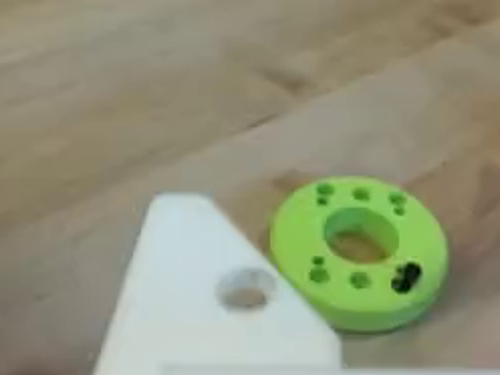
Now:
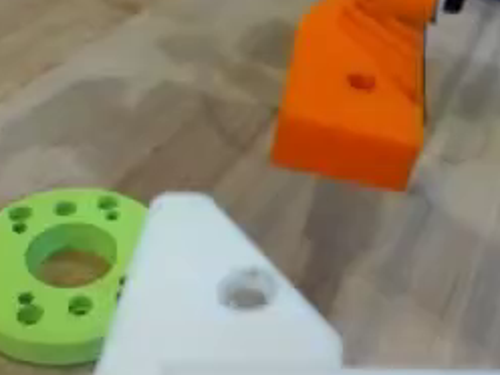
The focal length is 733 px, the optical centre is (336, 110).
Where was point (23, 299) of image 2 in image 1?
[315, 261]
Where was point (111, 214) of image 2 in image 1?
[399, 209]
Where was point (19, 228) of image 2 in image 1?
[322, 202]
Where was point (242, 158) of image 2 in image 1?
out of view
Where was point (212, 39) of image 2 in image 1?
out of view
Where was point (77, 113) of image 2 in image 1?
[382, 116]
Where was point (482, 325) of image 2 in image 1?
out of view
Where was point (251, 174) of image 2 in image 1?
out of view
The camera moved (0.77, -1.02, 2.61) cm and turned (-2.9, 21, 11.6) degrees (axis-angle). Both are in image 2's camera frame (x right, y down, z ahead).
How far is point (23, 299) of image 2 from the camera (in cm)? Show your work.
In image 1: (315, 261)
Lens distortion: small
With the camera's turn undone = (315, 261) rotated by (2.9, -21, -11.6) degrees = (64, 262)
Disparity in x = 64 - 23 = 41 px
Pixels from centre = 64 - 336 = -272 px
Depth = (focal length * move right - pixels from centre * move ahead) / disparity = (733 * 0.77 - (-272) * 2.61) / 41 = (564.41 - (-709.92)) / 41 = 1274.33 / 41 = 31.1 cm
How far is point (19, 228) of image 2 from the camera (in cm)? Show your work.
In image 1: (322, 202)
Lens distortion: small
With the camera's turn undone = (322, 202) rotated by (2.9, -21, -11.6) degrees = (58, 199)
Disparity in x = 58 - 19 = 39 px
Pixels from centre = 58 - 336 = -278 px
Depth = (focal length * move right - pixels from centre * move ahead) / disparity = (733 * 0.77 - (-278) * 2.61) / 39 = (564.41 - (-725.58)) / 39 = 1289.99 / 39 = 33.1 cm
